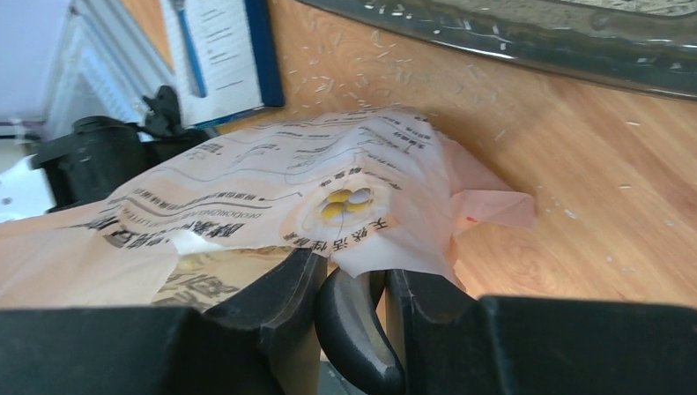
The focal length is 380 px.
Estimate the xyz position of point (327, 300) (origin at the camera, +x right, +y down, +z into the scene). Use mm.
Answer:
(-6, 27, 100)

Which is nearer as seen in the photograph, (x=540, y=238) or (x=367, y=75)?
(x=540, y=238)

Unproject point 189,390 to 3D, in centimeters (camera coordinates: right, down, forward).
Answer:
(-1.6, 1.9, 3.7)

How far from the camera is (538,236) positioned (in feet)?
0.895

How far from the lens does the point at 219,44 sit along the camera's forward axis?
1.139ft

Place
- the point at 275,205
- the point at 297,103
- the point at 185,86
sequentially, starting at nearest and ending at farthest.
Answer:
the point at 275,205 < the point at 297,103 < the point at 185,86

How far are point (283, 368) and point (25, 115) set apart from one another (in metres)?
0.749

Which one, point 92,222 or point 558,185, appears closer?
point 92,222

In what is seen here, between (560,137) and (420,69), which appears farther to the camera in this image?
(420,69)

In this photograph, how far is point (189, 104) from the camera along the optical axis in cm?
38.6

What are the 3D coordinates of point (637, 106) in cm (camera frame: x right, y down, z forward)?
(17.9, -5.7, 23.0)

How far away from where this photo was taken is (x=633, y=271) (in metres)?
0.247

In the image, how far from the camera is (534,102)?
0.258 m

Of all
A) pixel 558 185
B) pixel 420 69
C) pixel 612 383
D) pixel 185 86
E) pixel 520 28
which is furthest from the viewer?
pixel 185 86

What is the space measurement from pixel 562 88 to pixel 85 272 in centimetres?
27.8

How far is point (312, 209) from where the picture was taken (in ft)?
0.440

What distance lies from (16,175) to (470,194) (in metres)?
0.362

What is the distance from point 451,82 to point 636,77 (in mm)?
128

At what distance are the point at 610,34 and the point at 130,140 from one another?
1.150ft

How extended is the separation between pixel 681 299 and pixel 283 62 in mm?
357

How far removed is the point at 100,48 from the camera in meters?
0.500

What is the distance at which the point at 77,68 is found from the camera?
536 millimetres

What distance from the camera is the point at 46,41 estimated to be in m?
0.533
